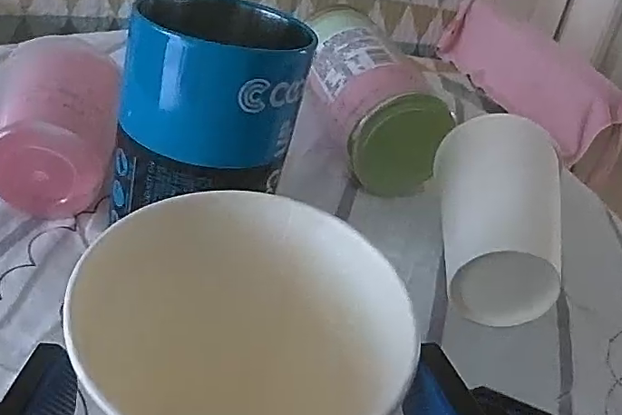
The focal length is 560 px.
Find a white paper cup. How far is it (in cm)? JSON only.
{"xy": [237, 360], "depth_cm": 11.6}
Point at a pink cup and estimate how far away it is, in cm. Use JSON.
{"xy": [53, 129], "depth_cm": 21.5}
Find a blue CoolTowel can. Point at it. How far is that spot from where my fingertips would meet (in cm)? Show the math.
Where the fingertips would meet: pixel (233, 351), depth: about 13.1 cm
Blue CoolTowel can: pixel (209, 107), depth: about 16.8 cm
Forward = object depth - fingertip depth = 16.8 - 13.1 = 3.7 cm
Right of the fingertips: about -0.7 cm
Down from the fingertips: about -6.4 cm
Straight-line distance = sqrt(forward^2 + right^2 + down^2) = sqrt(3.7^2 + (-0.7)^2 + (-6.4)^2) = 7.4 cm
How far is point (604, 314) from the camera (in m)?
0.247
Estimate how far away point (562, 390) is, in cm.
20.5
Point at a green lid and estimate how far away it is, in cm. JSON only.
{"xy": [389, 113], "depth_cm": 26.9}
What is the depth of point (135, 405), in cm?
9.5
